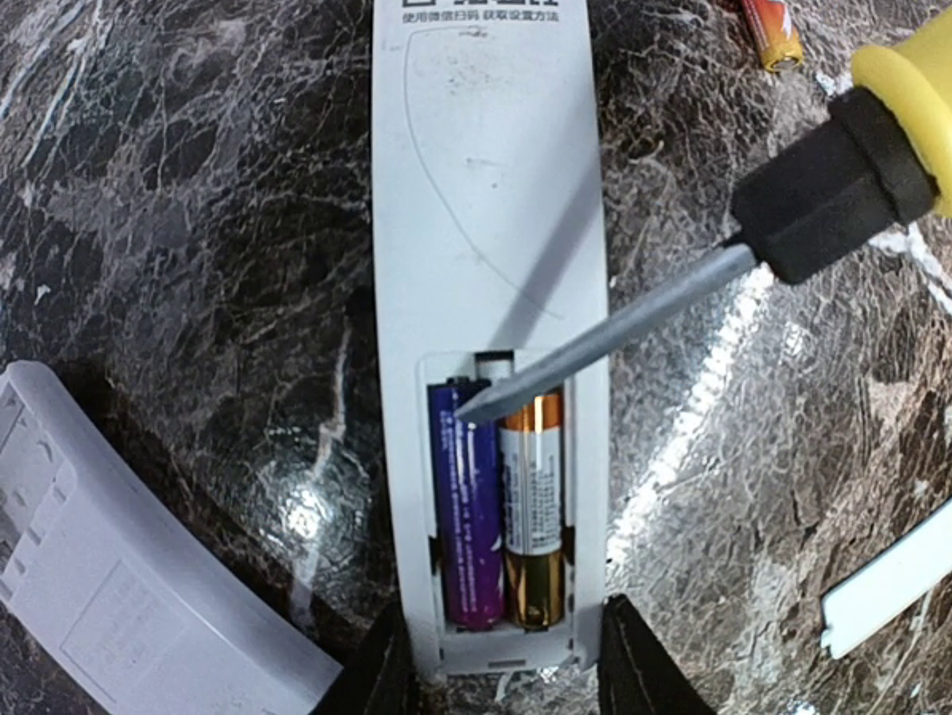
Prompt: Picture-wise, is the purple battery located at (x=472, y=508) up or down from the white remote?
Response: Down

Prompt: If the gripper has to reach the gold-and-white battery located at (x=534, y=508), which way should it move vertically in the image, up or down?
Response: Up

